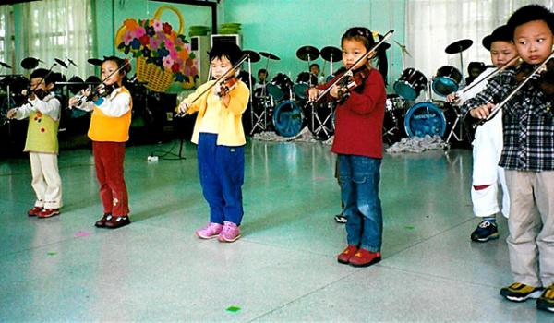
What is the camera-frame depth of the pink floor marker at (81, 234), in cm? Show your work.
Edges: (74, 234), (90, 233)
Real size across the view: about 10.1 cm
Apparent size = sqrt((90 - 74)^2 + (234 - 233)^2) = 16 px
Focal length: about 660 px
Depth = focal length * real size / apparent size = 660 * 10.1 / 16 = 416.6 cm
